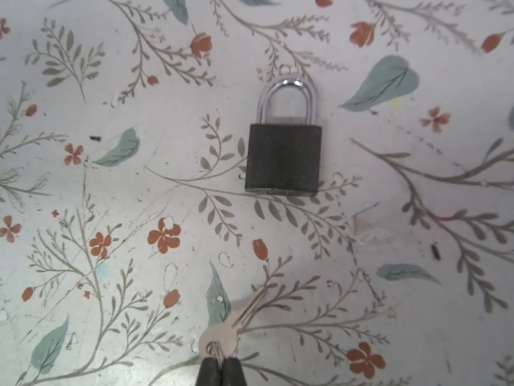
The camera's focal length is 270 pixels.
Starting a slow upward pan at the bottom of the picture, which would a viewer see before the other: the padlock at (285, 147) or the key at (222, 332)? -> the key
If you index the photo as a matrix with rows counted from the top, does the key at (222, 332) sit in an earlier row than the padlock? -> no
